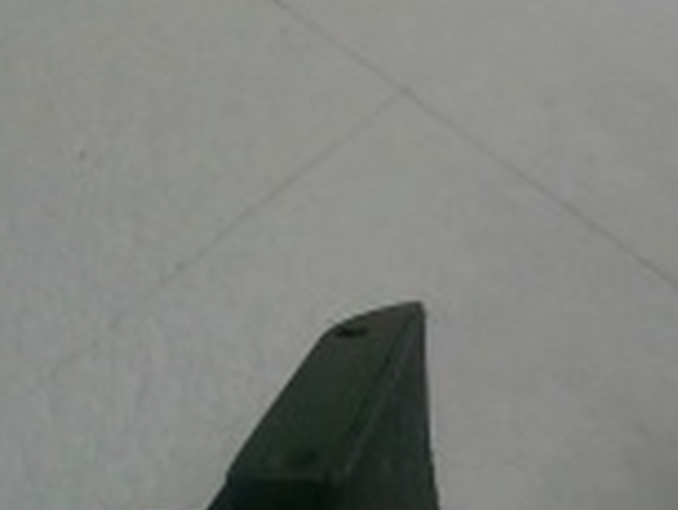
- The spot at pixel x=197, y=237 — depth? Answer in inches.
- Approximately 6.1 inches.
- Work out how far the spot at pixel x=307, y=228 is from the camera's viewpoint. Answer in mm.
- The camera is 151 millimeters from the spot at pixel x=307, y=228.
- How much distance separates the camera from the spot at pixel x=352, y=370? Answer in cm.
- Maybe 8.6 centimeters.
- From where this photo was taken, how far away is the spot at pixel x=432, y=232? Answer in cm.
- 14.6 centimeters, roughly.
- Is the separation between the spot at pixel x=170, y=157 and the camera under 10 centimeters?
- No.
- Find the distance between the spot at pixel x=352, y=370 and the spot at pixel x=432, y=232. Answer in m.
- Straight line: 0.063 meters.
